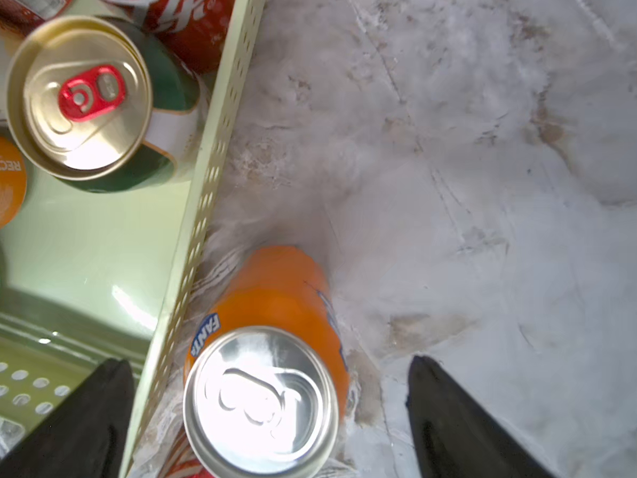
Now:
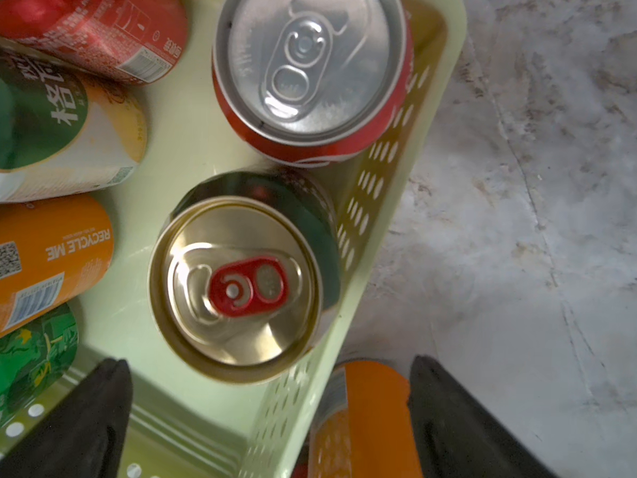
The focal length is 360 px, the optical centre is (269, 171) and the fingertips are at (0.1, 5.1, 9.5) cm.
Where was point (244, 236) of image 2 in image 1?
[86, 53]
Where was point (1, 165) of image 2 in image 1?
out of view
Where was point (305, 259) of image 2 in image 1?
[136, 61]
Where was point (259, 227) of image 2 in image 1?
[97, 43]
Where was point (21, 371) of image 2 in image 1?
out of view
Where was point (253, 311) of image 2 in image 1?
[96, 111]
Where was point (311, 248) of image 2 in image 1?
[138, 50]
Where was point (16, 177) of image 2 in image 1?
out of view
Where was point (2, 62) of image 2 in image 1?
out of view
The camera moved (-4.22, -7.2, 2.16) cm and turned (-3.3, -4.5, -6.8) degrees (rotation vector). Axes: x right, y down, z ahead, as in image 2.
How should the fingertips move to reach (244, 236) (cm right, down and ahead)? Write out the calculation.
Same point in image 1: (86, 53)
Lens distortion: small
Corrected for the turn = (86, 53) rotated by (3.3, 4.5, 6.8) degrees = (133, 15)
Shift in y = 15 − 236 = -221 px
Pixels from centre = 15 − 171 = -156 px
Depth = (focal length × move down − pixels from centre × move ahead) ÷ shift = (360 × (-7.2) − (-156) × 2.16) ÷ (-221) = (-2592 − (-336.96)) ÷ (-221) = -2255.04 ÷ (-221) = 10.2 cm
Right of the camera = (x − centre x) × depth ÷ focal length = (244 − 269) × 10.2 ÷ 360 = -0.7 cm
Down from the camera = (y − centre y) × depth ÷ focal length = (236 − 171) × 10.2 ÷ 360 = 1.8 cm
Offset = (right, down, depth) − fingertips = (-0.7, 1.8, 10.2) − (0.1, 5.1, 9.5) = (-0.8, -3.3, 0.7) cm
Would closing now pinch that exact spot? no
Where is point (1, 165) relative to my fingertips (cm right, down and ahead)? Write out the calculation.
Same point in image 1: out of view, so can't triangulate
Depth by eye ≈ 13.3 cm
Right of the camera = (x − centre x) × depth ÷ focal length = (1 − 269) × 13.3 ÷ 360 = -9.9 cm
Down from the camera = (y − centre y) × depth ÷ focal length = (165 − 171) × 13.3 ÷ 360 = -0.2 cm
Offset = (right, down, depth) − fingertips = (-9.9, -0.2, 13.3) − (0.1, 5.1, 9.5) = (-10.0, -5.3, 3.8) cm
Would closing now pinch that exact spot? no
